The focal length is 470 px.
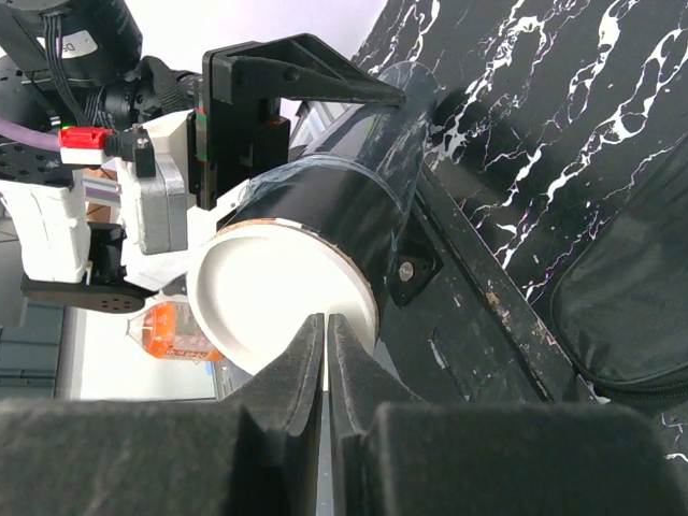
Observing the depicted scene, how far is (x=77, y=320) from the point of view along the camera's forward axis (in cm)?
234.3

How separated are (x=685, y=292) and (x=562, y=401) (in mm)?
114

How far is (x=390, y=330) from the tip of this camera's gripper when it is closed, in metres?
0.349

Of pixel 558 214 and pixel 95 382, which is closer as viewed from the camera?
pixel 558 214

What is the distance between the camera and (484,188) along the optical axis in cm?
41.7

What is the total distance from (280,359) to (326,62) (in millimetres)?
251

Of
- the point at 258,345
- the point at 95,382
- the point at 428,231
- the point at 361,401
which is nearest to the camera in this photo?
the point at 361,401

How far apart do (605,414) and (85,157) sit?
0.228m

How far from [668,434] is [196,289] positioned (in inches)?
11.08

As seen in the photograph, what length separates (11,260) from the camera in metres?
0.819

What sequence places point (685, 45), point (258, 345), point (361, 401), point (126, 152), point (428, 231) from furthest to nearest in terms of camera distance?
point (428, 231) > point (685, 45) > point (126, 152) > point (258, 345) > point (361, 401)

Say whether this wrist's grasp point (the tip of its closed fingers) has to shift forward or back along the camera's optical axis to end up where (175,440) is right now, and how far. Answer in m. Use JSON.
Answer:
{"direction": "back", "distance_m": 0.117}

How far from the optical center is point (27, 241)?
41.6 centimetres

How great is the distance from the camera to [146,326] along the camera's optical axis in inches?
30.08

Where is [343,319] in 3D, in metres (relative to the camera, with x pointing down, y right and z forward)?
(0.018, 0.000, 0.135)

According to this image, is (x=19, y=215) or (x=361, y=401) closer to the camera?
(x=361, y=401)

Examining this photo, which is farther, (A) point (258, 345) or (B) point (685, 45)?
(B) point (685, 45)

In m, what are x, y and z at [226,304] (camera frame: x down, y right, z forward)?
(0.016, -0.041, 0.160)

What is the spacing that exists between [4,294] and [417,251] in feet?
2.545

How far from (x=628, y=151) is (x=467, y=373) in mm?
210

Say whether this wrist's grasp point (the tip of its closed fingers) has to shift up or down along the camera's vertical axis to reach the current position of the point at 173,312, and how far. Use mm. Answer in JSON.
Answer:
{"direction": "down", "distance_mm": 70}

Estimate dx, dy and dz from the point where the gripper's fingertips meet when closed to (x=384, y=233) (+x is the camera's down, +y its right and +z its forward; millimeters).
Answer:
(-30, 21, 22)

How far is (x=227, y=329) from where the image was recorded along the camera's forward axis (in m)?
0.164

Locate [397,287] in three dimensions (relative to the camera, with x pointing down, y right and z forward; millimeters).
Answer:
(31, 55, 490)

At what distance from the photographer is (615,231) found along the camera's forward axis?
0.305 m

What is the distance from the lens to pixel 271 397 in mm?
81

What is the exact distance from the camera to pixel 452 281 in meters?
0.436
